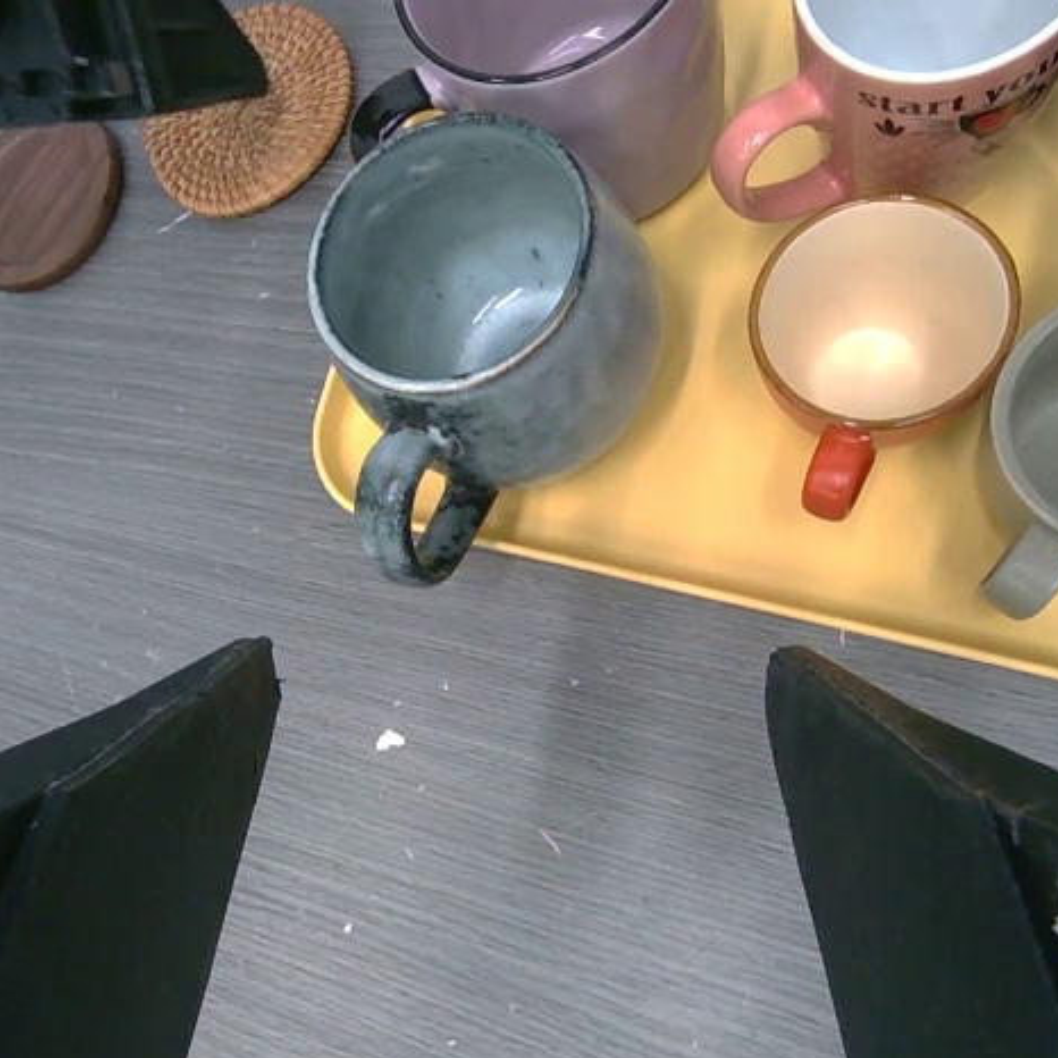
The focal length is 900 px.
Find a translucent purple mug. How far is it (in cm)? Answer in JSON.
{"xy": [568, 69], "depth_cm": 22.9}
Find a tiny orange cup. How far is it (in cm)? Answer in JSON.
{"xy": [879, 318], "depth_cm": 26.4}
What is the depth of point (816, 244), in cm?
23.9
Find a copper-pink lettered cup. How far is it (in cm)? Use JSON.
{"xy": [929, 80], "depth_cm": 19.9}
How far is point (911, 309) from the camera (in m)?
0.256
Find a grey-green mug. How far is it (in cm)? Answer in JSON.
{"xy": [482, 259], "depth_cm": 30.0}
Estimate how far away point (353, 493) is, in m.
0.317
